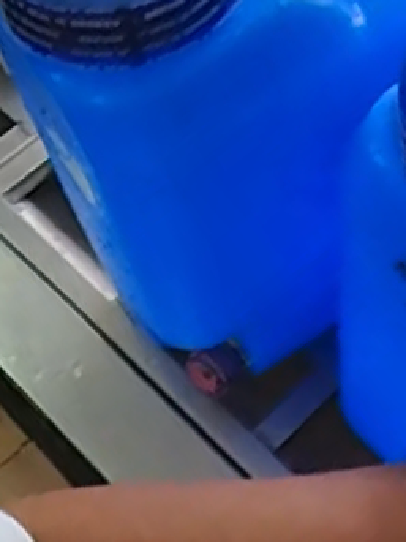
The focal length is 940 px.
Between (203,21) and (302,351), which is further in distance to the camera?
(302,351)

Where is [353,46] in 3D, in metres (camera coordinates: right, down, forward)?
(0.078, -0.117, 0.481)

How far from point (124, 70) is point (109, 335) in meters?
0.416

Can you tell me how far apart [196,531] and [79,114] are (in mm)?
219

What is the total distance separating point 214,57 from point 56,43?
73 millimetres

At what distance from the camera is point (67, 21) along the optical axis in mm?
409

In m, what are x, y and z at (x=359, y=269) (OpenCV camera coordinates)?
(0.095, -0.001, 0.565)

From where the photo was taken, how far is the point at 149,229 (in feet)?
1.788

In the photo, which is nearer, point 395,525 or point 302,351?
point 395,525

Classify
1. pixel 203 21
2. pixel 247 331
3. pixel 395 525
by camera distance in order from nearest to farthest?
1. pixel 395 525
2. pixel 203 21
3. pixel 247 331

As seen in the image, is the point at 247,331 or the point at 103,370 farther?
the point at 103,370

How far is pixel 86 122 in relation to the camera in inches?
18.53

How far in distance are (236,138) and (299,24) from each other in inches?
2.66

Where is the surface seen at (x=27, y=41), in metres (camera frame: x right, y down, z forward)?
(-0.082, -0.108, 0.449)

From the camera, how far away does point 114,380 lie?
79.5cm

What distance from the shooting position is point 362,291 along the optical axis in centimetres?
57.4

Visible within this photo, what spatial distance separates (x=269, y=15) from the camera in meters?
0.451

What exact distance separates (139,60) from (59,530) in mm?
211

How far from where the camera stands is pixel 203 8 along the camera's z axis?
42.3 centimetres

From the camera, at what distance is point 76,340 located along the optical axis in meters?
0.808

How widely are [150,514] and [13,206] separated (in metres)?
0.606

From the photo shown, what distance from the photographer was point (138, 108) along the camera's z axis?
453 mm

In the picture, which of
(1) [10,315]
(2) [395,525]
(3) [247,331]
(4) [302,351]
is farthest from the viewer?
(1) [10,315]
